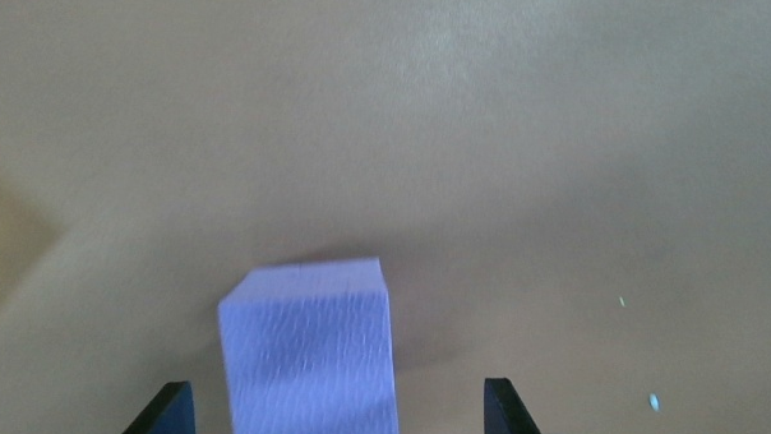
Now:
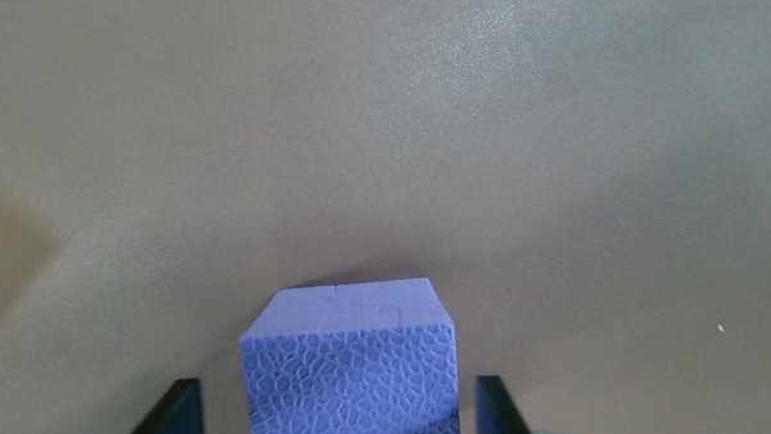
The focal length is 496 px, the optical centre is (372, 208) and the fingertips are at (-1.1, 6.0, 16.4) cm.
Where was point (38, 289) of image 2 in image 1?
[44, 268]
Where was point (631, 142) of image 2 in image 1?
[548, 147]
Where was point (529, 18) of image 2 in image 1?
[464, 42]
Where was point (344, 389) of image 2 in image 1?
[300, 346]
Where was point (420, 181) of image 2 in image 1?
[372, 178]
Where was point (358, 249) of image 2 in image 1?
[320, 234]
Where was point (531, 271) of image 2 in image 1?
[466, 254]
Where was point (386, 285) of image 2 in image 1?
[342, 264]
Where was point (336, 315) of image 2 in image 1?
[297, 289]
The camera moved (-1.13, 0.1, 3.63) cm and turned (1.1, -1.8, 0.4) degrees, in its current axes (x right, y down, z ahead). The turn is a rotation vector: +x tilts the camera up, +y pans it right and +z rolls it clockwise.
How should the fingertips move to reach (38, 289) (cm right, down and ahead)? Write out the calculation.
Match in image 1: (44, 268)
Lens distortion: small
Corrected for the turn = (44, 268) rotated by (-1.1, 1.8, -0.4) degrees = (66, 279)
Shift in x = 66 - 38 = 28 px
Pixels from centre = 66 - 372 = -306 px
Depth = (focal length × move right - pixels from centre × move ahead) / shift = (496 × (-1.13) - (-306) × 3.63) / 28 = (-560.48 - (-1110.78)) / 28 = 550.3 / 28 = 19.7 cm
Right of the camera = (x - centre x) × depth / focal length = (38 - 372) × 19.7 / 496 = -13.3 cm
Down from the camera = (y - centre y) × depth / focal length = (289 - 208) × 19.7 / 496 = 3.2 cm
Offset = (right, down, depth) - fingertips = (-13.3, 3.2, 19.7) - (-1.1, 6.0, 16.4) = (-12.2, -2.8, 3.3) cm
Would the fingertips close on that exact spot? no
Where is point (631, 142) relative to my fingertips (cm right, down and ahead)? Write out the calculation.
Match in image 1: (548, 147)
Lens distortion: small
Corrected for the turn = (548, 147) rotated by (-1.1, 1.8, -0.4) degrees = (565, 155)
Shift in x = 565 - 631 = -66 px
Pixels from centre = 565 - 372 = 193 px
Depth = (focal length × move right - pixels from centre × move ahead) / shift = (496 × (-1.13) - 193 × 3.63) / (-66) = (-560.48 - 700.59) / (-66) = -1261.07 / (-66) = 19.1 cm
Right of the camera = (x - centre x) × depth / focal length = (631 - 372) × 19.1 / 496 = 10.0 cm
Down from the camera = (y - centre y) × depth / focal length = (142 - 208) × 19.1 / 496 = -2.5 cm
Offset = (right, down, depth) - fingertips = (10.0, -2.5, 19.1) - (-1.1, 6.0, 16.4) = (11.1, -8.5, 2.7) cm
Would the fingertips close on that exact spot? no
